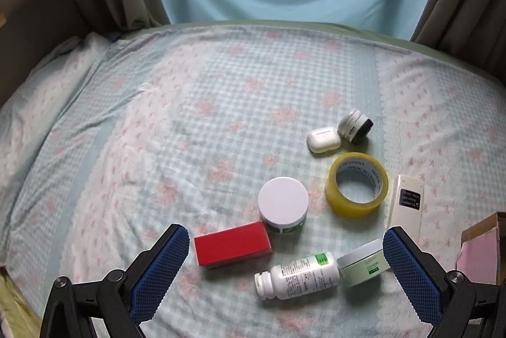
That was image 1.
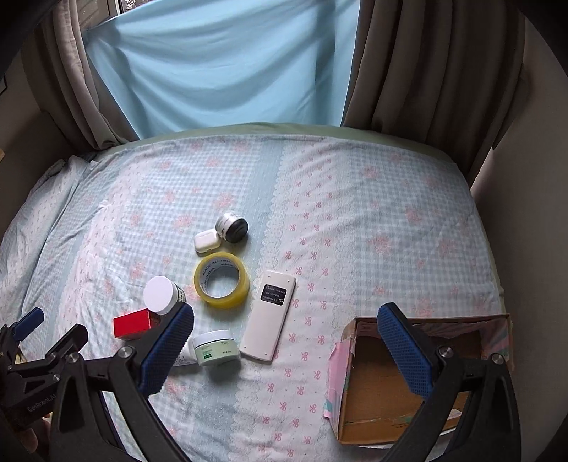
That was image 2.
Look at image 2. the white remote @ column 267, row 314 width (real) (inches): 2.3
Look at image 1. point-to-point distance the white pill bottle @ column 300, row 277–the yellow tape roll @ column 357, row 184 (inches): 7.2
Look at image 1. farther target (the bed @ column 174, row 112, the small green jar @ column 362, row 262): bed
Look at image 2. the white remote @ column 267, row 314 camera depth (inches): 13.7
